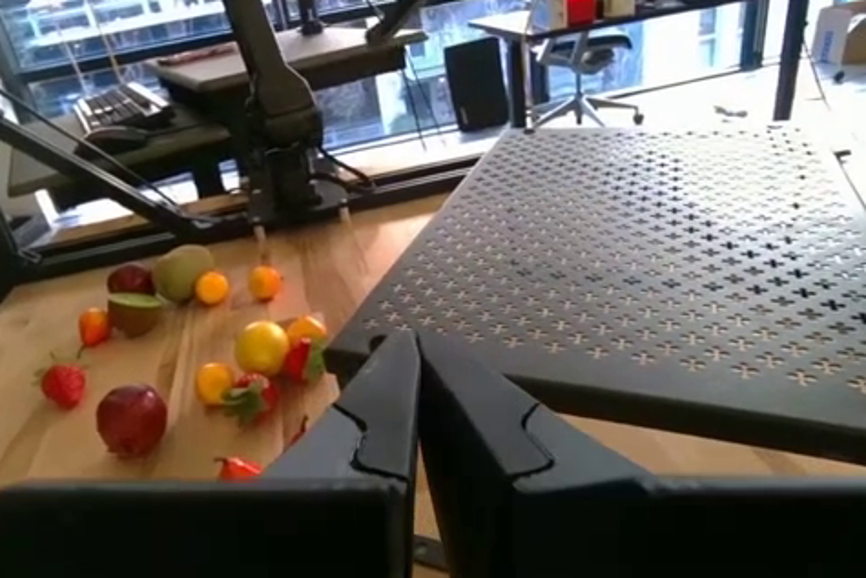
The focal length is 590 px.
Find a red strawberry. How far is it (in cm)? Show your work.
Pixel: (252, 398)
Opposite edges: (237, 417), (267, 380)
Apparent span = √((267 − 237)² + (417 − 380)²) = 48 px
Actual span ≈ 3.4 cm
Distance = focal length × actual span / apparent span = 590 × 3.4 / 48 = 41.8 cm
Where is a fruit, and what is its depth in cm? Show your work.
Pixel: (130, 411)
Opposite edges: (132, 385), (132, 456)
Apparent span = 456 − 385 = 71 px
Actual span ≈ 4.7 cm
Distance = focal length × actual span / apparent span = 590 × 4.7 / 71 = 39.1 cm
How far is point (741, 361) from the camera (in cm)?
20.4
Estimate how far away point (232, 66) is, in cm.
107.8
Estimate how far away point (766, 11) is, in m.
3.711
